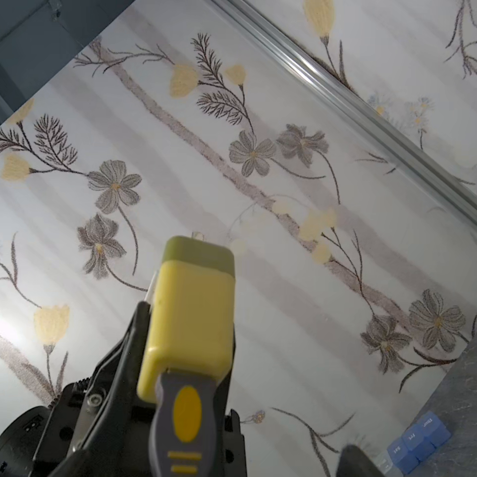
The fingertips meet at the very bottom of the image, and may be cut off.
Which way should you move, and how far in each direction, so you point directly at the yellow charger at 193,301?
=> Left 0.006 meters and up 0.031 meters
